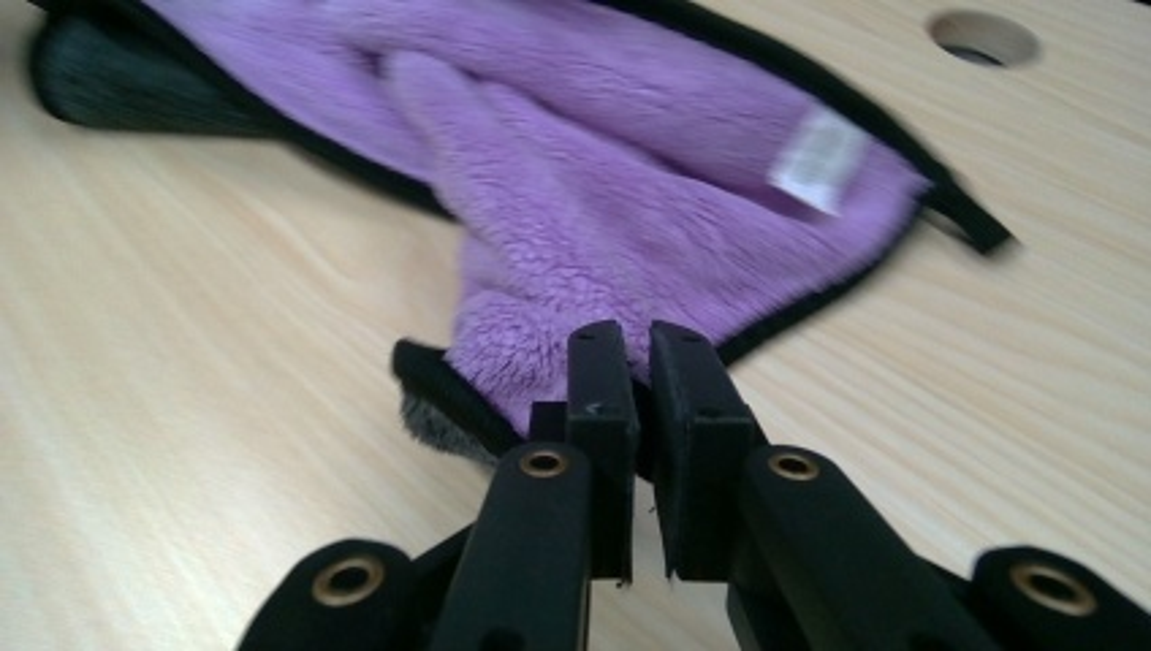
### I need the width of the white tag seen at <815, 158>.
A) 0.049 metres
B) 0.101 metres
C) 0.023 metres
C

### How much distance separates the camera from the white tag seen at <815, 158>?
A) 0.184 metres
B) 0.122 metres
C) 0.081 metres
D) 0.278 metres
A

